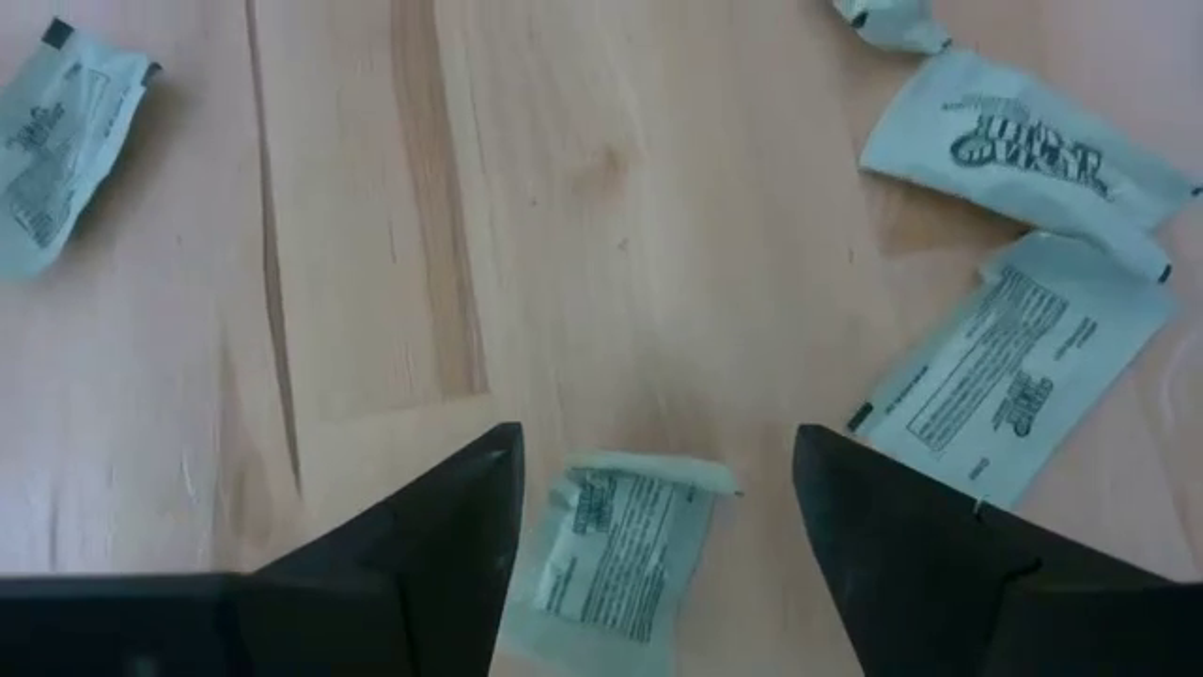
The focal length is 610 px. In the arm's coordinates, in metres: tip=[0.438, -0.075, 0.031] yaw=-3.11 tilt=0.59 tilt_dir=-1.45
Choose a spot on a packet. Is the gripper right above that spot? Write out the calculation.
Packet: pixel (970, 414)
Where the gripper would land: (661, 455)
Offset right in the image: about 0.061 m
Offset up in the image: about 0.008 m
Image right, in the arm's axes = (cos(yaw), sin(yaw)) = (cos(-3.11), sin(-3.11)) = (-1.000, -0.032)
Image up, in the arm's axes = (-sin(yaw), cos(yaw)) = (0.032, -1.000)
Move = offset right * image right + offset up * image up = 0.061 * (-1.000, -0.032) + 0.008 * (0.032, -1.000) = (-0.061, -0.010) m
Goal = tip + move = (0.438, -0.075) + (-0.061, -0.010) = (0.377, -0.085) m
Length of the move = sqrt((-0.061)^2 + (-0.010)^2) = 0.062 m
Lined up (within 0.02 m)? 0.062 >= 0.02, so no
